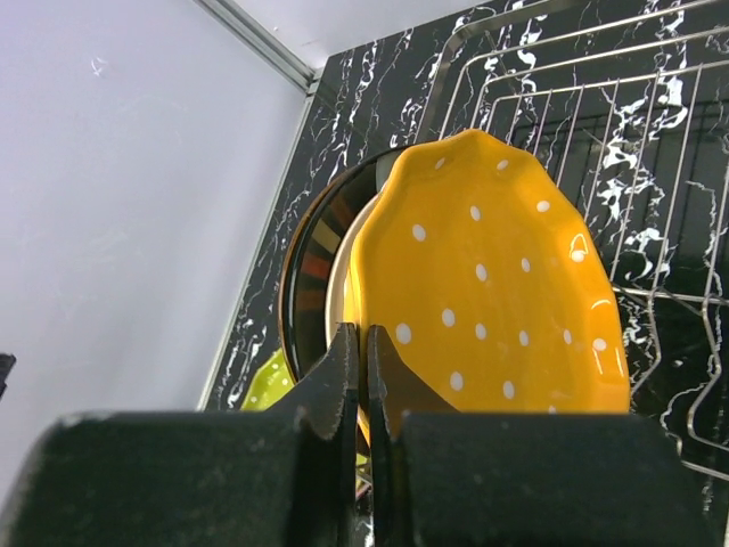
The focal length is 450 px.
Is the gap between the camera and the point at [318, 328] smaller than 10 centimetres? no
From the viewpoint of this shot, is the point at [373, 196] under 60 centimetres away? yes
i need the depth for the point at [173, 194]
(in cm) Maybe 68.7 centimetres.
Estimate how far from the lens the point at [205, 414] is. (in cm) The point at [205, 414] sits about 3.5 centimetres away.
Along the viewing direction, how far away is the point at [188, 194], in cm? Roughly 70.3 centimetres.
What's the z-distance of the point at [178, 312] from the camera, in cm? Somewhere near 71.5 centimetres.
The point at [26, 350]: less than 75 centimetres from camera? yes
